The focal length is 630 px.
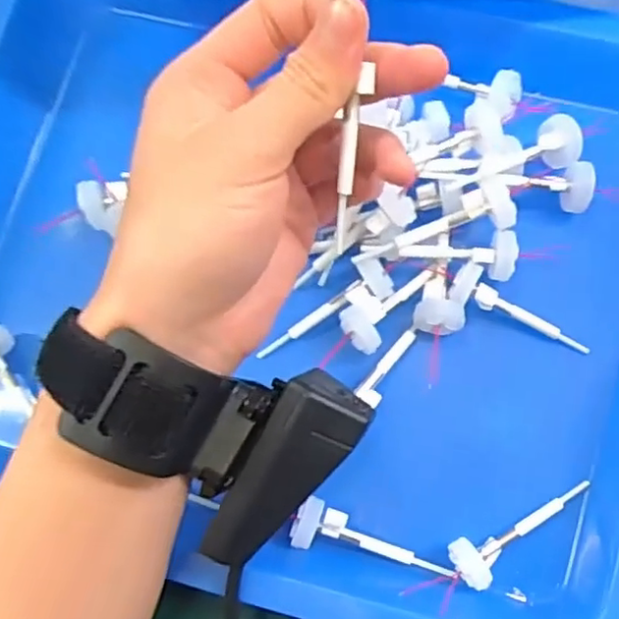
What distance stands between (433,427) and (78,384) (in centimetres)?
13.6

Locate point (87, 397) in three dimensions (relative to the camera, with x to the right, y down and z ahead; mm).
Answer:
(-60, 26, 191)

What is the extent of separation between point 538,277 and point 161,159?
0.16 m

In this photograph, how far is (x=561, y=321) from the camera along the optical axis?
261 mm

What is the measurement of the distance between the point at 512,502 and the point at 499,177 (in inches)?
5.22

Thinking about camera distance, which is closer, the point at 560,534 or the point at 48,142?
the point at 560,534

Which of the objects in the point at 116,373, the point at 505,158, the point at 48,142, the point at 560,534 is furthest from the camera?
the point at 48,142

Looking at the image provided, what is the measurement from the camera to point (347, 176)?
0.700ft

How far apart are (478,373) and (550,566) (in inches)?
3.34

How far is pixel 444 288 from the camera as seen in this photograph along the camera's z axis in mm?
263

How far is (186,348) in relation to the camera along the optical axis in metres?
0.20

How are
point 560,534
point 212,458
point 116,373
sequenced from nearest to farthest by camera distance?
point 116,373
point 212,458
point 560,534

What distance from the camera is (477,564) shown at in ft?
0.74

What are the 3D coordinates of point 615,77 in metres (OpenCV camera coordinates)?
(0.137, -0.102, 0.277)

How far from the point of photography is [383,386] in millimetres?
264

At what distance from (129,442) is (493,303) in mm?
148

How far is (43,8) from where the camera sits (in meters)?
0.35

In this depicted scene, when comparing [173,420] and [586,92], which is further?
[586,92]

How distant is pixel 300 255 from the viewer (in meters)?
0.24

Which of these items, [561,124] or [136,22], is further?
[136,22]

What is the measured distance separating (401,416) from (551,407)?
0.210 ft

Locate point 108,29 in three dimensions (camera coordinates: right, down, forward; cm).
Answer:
(-9.4, -13.6, 36.6)

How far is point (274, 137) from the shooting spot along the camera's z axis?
7.62 inches
